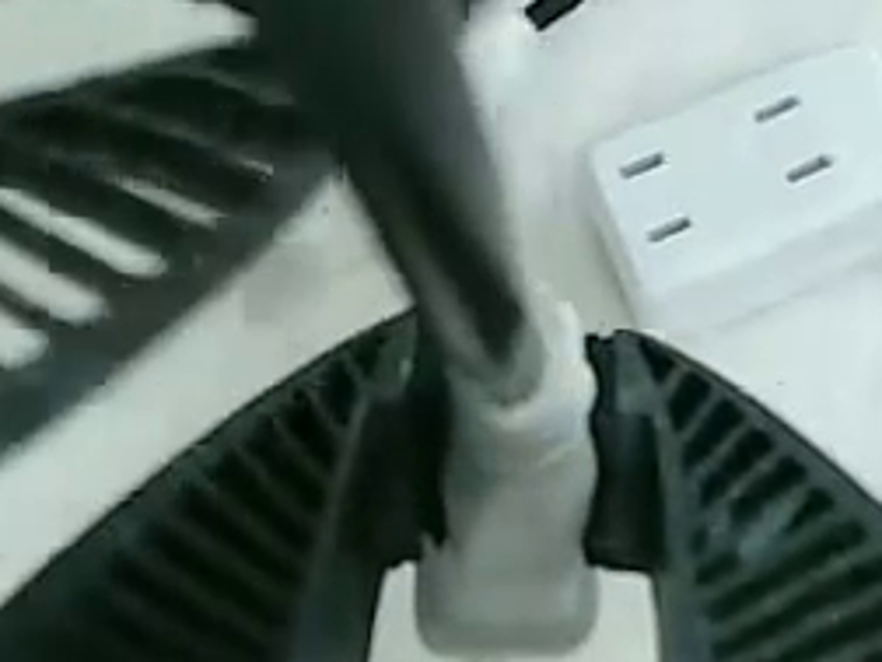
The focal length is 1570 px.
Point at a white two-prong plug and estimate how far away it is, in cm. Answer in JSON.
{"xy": [502, 534], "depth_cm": 12.3}
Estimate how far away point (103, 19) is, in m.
0.289
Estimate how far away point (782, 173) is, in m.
0.232
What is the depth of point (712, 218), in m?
0.230
